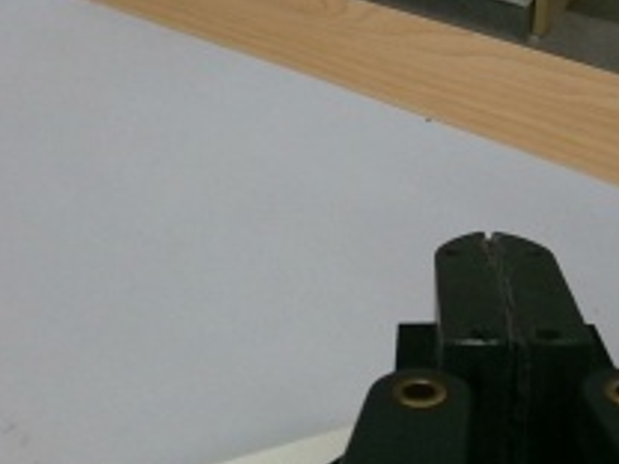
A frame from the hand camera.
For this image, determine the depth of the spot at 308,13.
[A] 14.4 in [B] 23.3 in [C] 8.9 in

[A]

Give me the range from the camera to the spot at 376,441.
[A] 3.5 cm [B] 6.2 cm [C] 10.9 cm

[B]

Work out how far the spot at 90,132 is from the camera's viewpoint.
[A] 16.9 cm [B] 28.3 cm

[B]

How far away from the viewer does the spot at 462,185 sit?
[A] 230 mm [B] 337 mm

[A]

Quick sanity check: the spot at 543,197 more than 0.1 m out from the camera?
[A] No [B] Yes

[B]

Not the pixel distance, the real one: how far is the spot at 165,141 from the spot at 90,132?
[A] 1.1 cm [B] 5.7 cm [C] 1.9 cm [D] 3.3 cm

[D]

